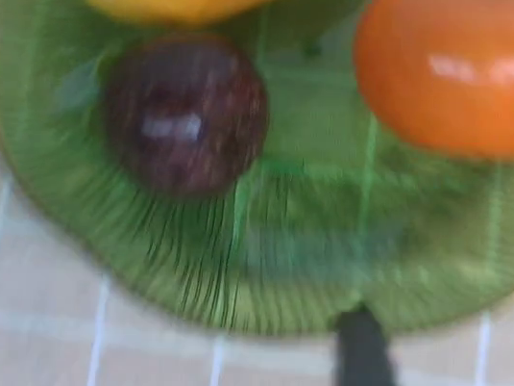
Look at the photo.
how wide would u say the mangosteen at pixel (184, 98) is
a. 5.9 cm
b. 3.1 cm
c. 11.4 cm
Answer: a
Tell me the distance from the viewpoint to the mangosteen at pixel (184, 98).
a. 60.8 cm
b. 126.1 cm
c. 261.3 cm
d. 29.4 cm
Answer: d
